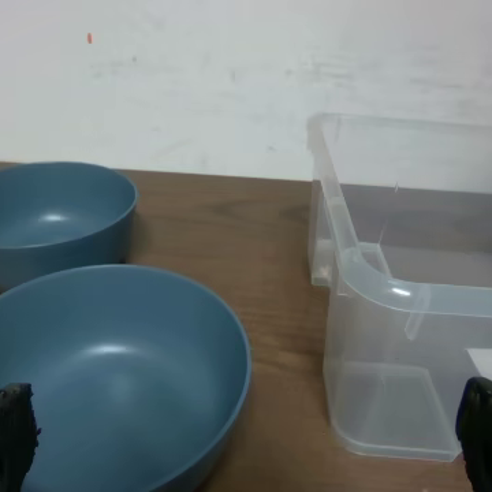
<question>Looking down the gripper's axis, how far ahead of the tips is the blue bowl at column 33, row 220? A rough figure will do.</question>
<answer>Approx. 0.35 m.</answer>
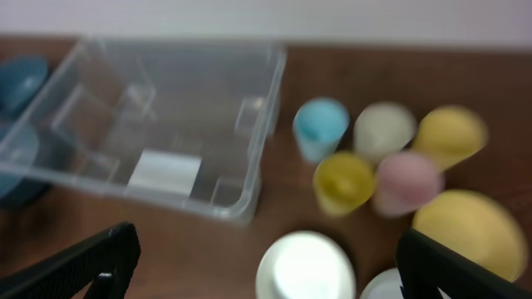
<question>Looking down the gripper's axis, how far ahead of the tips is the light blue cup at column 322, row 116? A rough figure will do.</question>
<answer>Approx. 0.33 m.</answer>
